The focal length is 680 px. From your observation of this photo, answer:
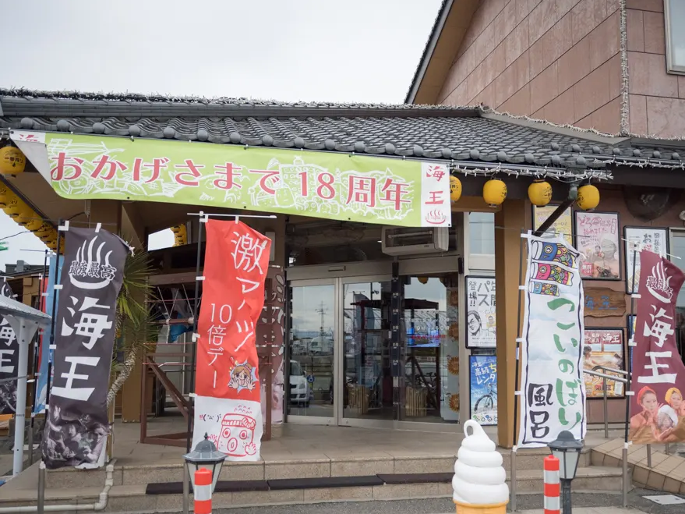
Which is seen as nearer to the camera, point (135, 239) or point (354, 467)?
point (354, 467)

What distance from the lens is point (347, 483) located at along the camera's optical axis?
7244 millimetres

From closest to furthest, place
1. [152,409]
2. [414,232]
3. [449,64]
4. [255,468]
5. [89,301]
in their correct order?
1. [89,301]
2. [255,468]
3. [414,232]
4. [152,409]
5. [449,64]

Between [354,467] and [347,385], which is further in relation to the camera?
[347,385]

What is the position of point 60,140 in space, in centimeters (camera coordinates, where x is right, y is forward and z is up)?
(-270, 670, 112)

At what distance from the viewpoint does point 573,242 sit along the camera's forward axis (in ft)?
33.2

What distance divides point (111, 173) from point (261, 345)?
3.52 m

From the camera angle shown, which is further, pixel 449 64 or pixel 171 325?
pixel 449 64

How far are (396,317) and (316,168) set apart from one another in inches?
165

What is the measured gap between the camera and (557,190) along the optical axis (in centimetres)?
821

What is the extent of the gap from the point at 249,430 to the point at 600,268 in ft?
20.7

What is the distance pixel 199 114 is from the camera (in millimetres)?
9348

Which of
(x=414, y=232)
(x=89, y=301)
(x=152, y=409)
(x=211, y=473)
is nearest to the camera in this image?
(x=211, y=473)

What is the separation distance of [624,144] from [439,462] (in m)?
5.61

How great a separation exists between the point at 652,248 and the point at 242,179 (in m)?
6.59

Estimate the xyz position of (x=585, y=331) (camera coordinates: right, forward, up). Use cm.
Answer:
(369, 1011, -114)

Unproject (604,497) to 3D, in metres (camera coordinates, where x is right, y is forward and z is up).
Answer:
(2.93, 7.41, -2.69)

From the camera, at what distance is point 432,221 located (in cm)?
730

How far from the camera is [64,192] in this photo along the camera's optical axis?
6.61 metres

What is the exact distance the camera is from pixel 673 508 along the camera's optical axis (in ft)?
22.5

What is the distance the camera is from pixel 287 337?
38.4ft

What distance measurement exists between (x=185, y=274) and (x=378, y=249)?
10.1 ft

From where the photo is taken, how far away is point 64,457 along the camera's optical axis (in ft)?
19.9
